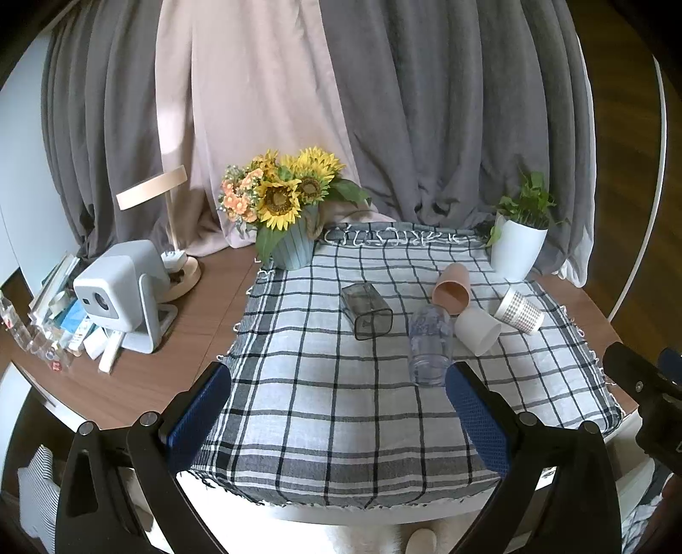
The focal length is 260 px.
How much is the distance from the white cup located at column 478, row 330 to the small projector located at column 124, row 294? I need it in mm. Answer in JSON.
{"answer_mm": 573}

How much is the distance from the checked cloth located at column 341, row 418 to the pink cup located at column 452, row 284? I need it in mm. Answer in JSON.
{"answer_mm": 320}

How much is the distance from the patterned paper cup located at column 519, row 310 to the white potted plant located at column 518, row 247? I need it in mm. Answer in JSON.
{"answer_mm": 181}

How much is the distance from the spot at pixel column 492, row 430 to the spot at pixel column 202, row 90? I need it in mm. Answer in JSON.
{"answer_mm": 737}

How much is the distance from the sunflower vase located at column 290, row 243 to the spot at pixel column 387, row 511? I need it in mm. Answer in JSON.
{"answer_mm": 525}

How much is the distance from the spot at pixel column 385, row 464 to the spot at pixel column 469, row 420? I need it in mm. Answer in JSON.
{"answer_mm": 245}

